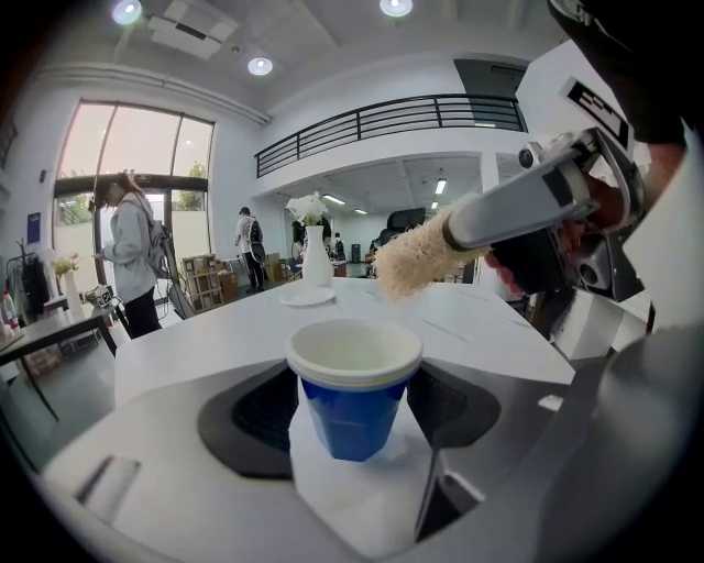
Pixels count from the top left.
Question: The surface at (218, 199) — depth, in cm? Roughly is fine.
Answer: about 302 centimetres

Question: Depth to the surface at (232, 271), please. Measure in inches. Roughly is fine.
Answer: about 126 inches

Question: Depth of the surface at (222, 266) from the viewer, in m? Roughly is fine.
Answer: about 3.05 metres

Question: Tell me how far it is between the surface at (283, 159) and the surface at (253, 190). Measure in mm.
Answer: about 1183 millimetres

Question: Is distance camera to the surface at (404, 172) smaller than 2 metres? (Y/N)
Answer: N

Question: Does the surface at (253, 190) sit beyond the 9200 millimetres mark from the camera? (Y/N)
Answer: N

